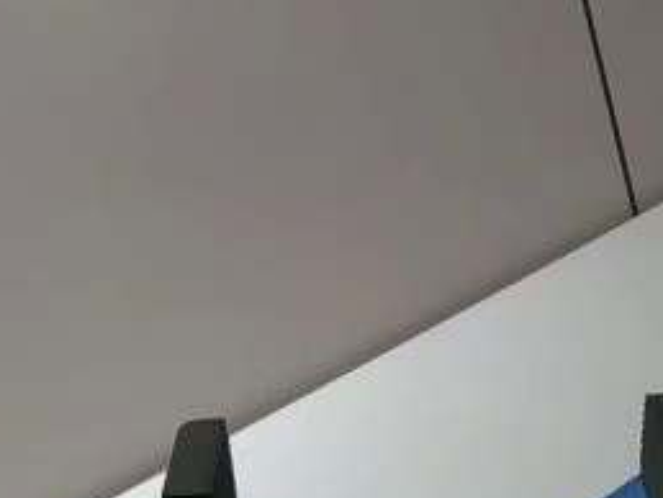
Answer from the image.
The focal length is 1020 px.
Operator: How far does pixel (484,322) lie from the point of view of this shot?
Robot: 60.0 centimetres
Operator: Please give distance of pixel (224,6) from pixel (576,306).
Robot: 26.1 centimetres
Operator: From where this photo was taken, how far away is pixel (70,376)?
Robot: 53.5 centimetres
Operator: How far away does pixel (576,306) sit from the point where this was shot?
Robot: 58.5 centimetres
